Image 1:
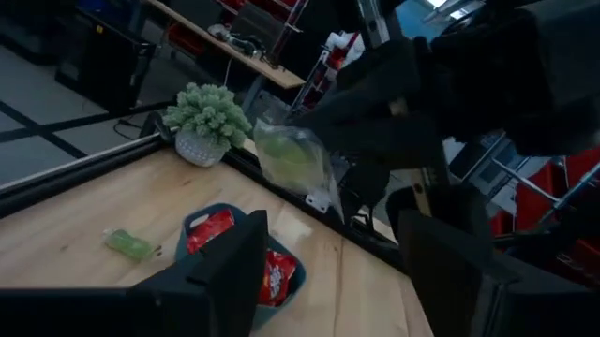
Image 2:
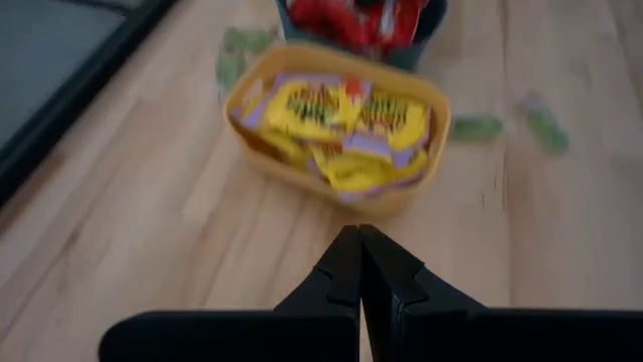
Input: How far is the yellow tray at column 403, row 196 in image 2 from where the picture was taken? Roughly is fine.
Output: 22 cm
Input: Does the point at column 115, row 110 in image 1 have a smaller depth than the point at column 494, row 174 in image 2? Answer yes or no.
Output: No
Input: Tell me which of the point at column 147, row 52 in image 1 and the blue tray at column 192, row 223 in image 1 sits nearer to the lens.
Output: The blue tray at column 192, row 223 in image 1
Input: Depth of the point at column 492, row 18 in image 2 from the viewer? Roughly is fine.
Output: 40 cm
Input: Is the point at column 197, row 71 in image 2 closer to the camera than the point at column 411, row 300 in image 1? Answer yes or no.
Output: Yes
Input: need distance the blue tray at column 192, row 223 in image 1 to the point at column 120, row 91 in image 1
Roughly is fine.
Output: 209 cm
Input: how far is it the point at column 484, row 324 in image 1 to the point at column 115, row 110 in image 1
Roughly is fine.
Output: 248 cm
